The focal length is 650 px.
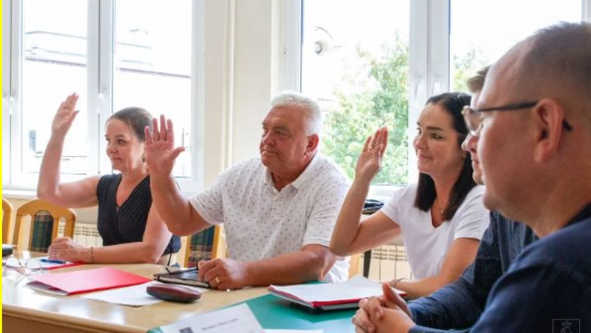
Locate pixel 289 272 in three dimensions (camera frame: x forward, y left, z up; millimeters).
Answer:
(2010, 19, -328)

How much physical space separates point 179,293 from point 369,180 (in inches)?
35.2

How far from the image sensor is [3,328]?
1658mm

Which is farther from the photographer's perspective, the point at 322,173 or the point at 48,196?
the point at 48,196

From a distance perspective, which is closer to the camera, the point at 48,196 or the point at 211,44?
the point at 48,196

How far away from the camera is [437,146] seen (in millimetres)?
2100

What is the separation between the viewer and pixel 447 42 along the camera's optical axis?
11.2 feet

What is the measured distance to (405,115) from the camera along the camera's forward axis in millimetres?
3547

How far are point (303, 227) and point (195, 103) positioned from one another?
2.01 meters

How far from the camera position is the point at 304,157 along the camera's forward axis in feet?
8.00

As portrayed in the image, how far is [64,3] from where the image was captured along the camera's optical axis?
4.68 meters

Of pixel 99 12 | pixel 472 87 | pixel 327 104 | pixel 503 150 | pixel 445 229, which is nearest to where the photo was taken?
pixel 503 150

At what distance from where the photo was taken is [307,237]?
2.24 m

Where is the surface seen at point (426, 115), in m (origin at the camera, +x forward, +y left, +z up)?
(2.13, -0.43, 0.17)

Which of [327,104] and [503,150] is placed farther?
[327,104]

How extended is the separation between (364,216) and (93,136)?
2.36 m

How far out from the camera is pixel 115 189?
9.36 feet

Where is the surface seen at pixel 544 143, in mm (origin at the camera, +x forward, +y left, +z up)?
(938, -361, 33)

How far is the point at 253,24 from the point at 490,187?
2.87 meters

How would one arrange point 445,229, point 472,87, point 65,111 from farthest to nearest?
point 65,111
point 445,229
point 472,87

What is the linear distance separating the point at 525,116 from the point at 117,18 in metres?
3.99

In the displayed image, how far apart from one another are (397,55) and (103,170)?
87.3 inches

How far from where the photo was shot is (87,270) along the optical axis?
2096mm
